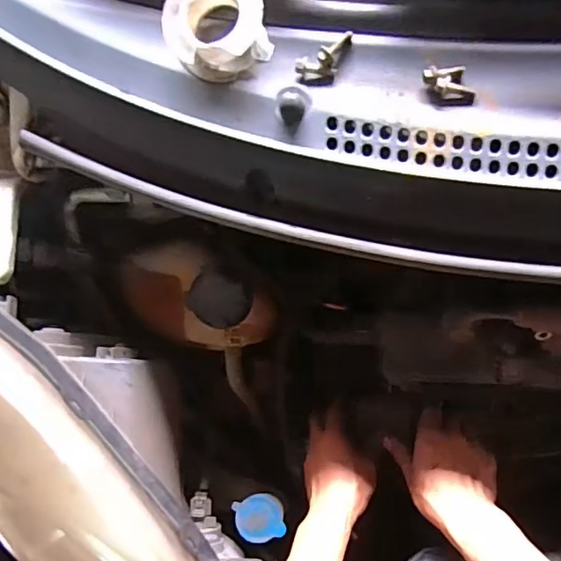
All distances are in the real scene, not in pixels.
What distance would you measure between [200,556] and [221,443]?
138 millimetres

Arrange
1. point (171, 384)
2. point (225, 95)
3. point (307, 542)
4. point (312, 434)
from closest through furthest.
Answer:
point (225, 95)
point (307, 542)
point (312, 434)
point (171, 384)

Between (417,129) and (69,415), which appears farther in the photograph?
(69,415)

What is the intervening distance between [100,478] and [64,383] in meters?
0.088

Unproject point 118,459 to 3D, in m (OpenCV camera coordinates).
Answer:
(-0.141, 0.158, 0.466)

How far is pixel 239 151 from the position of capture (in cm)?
39.8

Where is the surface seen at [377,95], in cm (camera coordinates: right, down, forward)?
(6.7, -12.2, 37.1)

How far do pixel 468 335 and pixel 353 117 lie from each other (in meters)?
0.200

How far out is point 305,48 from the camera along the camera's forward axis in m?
0.391

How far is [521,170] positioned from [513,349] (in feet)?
0.573

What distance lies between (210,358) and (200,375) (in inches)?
0.85

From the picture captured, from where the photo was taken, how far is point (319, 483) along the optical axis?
492 millimetres

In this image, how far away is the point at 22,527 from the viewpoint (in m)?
0.485

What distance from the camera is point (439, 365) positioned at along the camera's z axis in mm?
479

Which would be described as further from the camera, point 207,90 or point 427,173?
point 207,90

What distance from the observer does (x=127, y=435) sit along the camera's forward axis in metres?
0.470

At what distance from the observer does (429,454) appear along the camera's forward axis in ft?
1.528

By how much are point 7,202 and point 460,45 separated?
39.4 cm

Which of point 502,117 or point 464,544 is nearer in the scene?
point 502,117

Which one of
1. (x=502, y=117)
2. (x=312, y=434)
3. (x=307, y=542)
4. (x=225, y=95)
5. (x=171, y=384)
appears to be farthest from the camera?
(x=171, y=384)

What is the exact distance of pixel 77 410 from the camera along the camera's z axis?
459mm

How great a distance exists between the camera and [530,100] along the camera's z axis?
35.1cm

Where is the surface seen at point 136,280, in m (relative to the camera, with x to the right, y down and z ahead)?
(-0.148, 0.004, 0.584)
